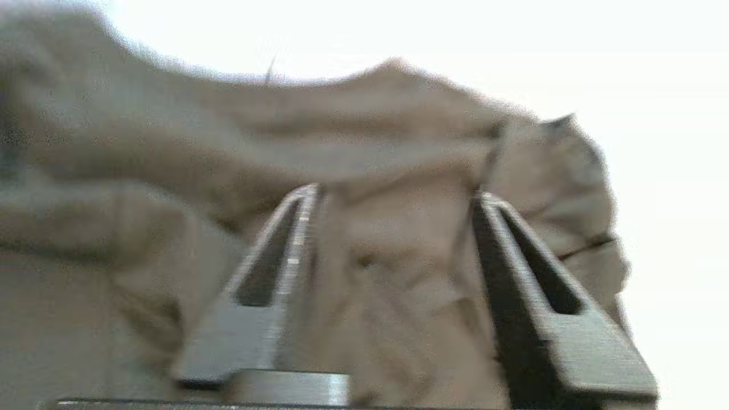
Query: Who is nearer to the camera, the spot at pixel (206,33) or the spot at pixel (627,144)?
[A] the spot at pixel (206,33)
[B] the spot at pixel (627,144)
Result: A
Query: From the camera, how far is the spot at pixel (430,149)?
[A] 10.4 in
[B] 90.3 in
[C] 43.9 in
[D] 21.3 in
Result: A
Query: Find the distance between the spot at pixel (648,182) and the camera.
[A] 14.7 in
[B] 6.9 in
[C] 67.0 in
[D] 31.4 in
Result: A
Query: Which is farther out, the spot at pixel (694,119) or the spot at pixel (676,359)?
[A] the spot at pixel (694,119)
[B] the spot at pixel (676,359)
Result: A
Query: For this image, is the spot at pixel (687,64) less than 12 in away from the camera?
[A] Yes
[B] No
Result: B
